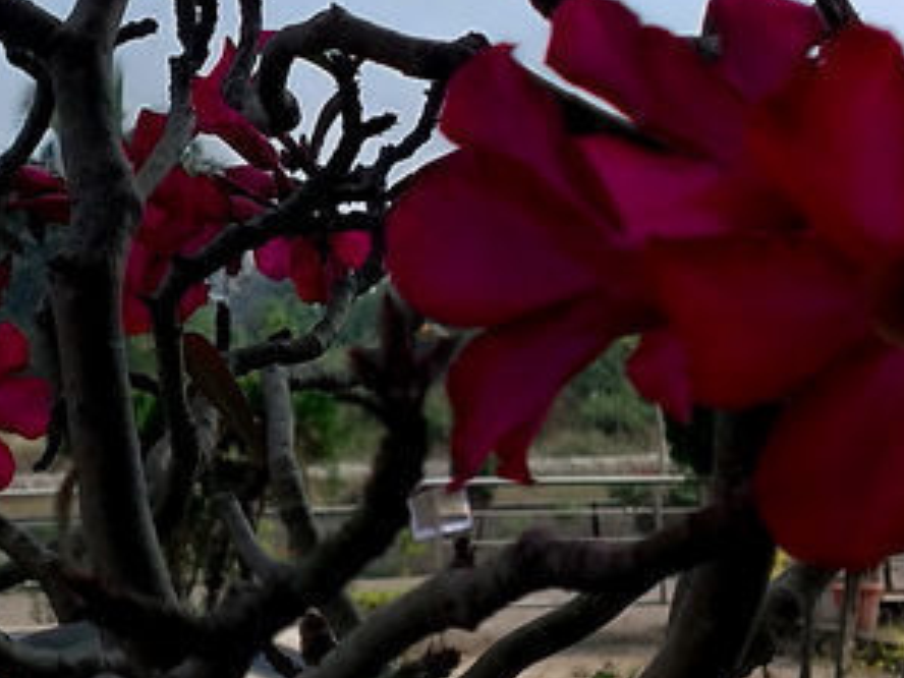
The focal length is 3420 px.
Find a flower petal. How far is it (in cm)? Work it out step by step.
Location: (856, 148)
Endpoints: (832, 38), (884, 261)
Size in pixels = √((884 − 832)² + (261 − 38)²) = 229 px
True size ≈ 2.8 cm
Depth = focal length × true size / size in pixels = 3420 × 2.8 / 229 = 41.8 cm
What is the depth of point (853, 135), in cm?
41.8
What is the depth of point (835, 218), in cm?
41.8
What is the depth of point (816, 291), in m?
0.42
